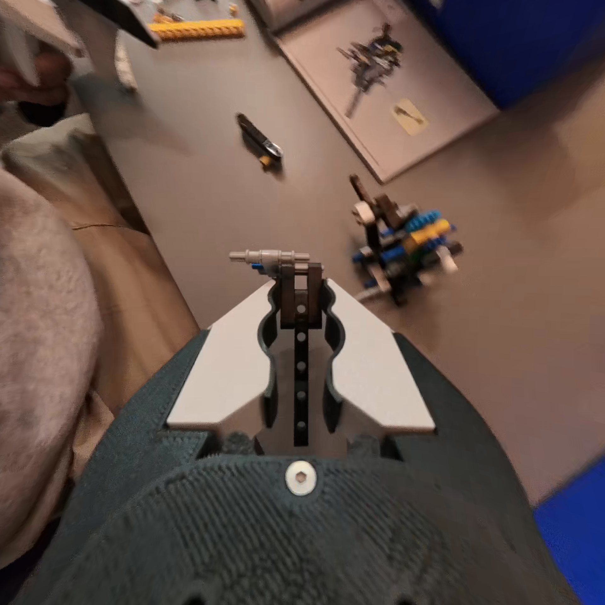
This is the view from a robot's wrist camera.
Which object lies further away from the lens, point 549,188 or the main model at pixel 406,249? Reply in plain English.

Of point 549,188 and the main model at pixel 406,249, the more remote from the camera is point 549,188.

how far away is the tabletop at pixel 203,196 from the camera in this shot
Reply in plain English.

The range from the camera to the tabletop at pixel 203,196 is 0.228 m.

How far into the scene is point 17,93, counting from the camera? Reply in plain English.

From the lens, point 17,93 is about 0.216 m away.

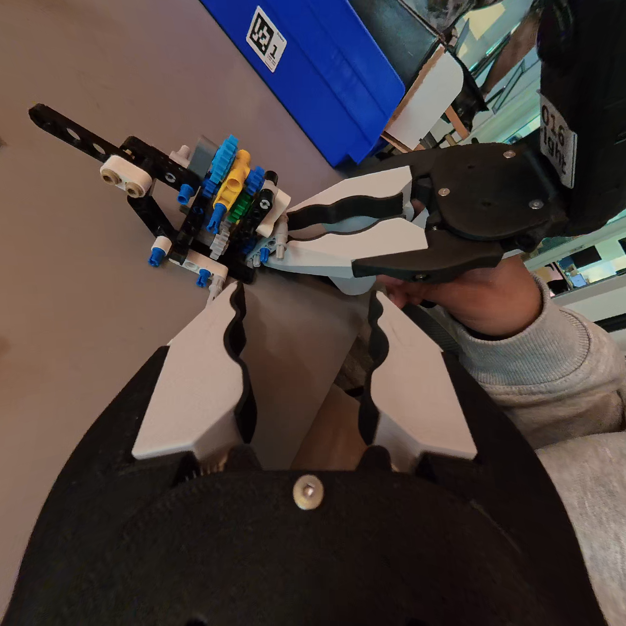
Which object lies further away from the lens, the blue bin at pixel 321,78 or the grey table at pixel 67,338? Reply in plain English.

Of the blue bin at pixel 321,78 and the grey table at pixel 67,338, the more remote from the camera is the blue bin.

how far away is point 326,214 from the camera in this shot
Reply in plain English.

The range from the camera to point 326,214 is 0.176 m.

How far into the scene is point 469,376, counting from the camera? Reply in plain English.

From the lens, point 469,376 is about 0.081 m away.

